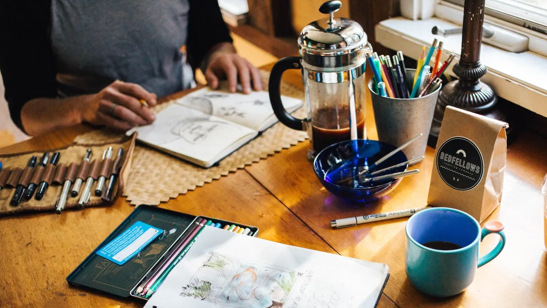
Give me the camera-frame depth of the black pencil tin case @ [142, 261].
93.6 cm.

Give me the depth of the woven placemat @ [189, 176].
110.1 cm.

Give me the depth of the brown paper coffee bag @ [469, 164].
89.0 cm.

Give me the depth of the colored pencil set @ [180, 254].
92.1 cm.

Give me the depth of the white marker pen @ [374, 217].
94.3 cm.

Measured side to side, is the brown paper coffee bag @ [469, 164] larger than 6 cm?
Yes.

